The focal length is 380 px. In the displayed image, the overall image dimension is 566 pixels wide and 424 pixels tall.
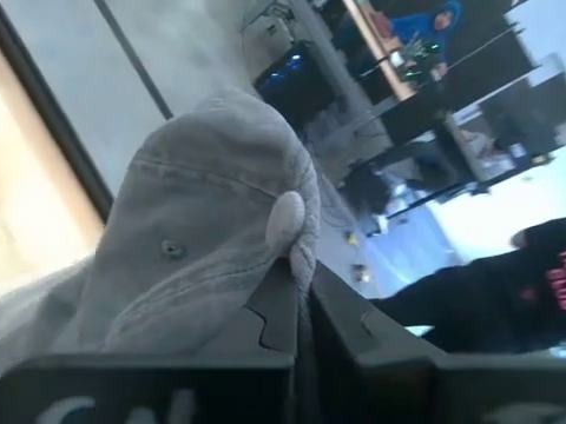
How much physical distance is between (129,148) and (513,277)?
1.77 m

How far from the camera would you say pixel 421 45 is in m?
2.83

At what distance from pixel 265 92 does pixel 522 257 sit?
6.559ft

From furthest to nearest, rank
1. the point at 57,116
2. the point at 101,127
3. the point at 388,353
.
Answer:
1. the point at 101,127
2. the point at 57,116
3. the point at 388,353

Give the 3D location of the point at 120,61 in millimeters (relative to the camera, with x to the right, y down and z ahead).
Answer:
(-821, -760, 1898)

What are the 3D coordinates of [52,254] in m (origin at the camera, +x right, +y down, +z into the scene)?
(-0.243, 0.045, 0.390)

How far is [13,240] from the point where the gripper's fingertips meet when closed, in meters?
0.38

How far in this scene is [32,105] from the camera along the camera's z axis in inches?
17.40

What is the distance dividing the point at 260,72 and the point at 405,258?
7.250 feet

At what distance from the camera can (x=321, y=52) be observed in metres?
2.86

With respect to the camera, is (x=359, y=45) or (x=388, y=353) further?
(x=359, y=45)

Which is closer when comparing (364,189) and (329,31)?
(329,31)

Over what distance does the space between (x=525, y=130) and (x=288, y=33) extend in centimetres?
193.8

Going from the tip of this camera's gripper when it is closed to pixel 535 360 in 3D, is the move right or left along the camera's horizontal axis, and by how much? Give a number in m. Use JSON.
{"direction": "right", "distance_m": 0.018}

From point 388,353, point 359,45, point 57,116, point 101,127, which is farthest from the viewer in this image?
point 359,45

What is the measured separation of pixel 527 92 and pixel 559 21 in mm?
1093

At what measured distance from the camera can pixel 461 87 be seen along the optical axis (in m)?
2.90

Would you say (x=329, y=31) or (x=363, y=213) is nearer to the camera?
(x=329, y=31)

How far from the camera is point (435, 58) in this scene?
2973 millimetres

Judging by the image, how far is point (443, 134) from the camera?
9.805ft

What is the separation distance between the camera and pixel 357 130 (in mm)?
3137

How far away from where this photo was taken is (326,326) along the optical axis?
75 mm

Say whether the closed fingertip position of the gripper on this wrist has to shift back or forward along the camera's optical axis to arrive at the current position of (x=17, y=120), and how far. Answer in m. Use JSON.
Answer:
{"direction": "forward", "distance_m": 0.311}

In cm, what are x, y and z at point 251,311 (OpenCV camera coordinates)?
(-0.6, 1.9, 7.1)

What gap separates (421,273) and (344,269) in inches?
62.17

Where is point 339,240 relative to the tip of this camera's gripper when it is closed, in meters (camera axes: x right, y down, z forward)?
(0.409, 0.198, 2.793)

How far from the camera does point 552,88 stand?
339.0cm
